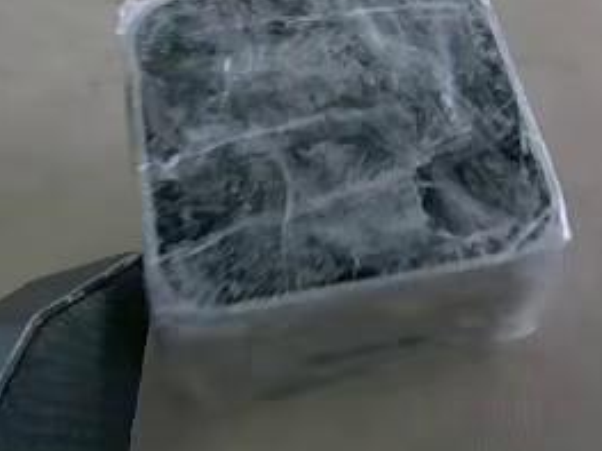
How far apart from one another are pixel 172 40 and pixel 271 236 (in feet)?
0.104

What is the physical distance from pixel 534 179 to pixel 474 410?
0.098 ft

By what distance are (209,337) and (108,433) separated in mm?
14

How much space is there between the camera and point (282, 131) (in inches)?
4.09

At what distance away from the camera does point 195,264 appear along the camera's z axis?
0.310 feet

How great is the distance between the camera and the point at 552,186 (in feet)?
0.321

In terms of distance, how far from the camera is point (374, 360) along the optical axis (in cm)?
10.7

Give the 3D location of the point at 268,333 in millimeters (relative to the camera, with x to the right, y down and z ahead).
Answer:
(-3, 11, 95)

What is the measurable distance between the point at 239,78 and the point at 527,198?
3.7 cm

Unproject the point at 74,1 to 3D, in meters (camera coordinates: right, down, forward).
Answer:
(-0.037, -0.037, 0.151)

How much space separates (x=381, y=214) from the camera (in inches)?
3.82

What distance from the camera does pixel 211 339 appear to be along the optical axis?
3.69 inches

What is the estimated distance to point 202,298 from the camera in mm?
92

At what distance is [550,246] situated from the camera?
0.307 ft

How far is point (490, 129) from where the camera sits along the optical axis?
103mm

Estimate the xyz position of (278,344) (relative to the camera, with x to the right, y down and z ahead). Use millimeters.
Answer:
(-2, 13, 98)

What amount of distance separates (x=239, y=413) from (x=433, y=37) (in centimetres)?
5.2
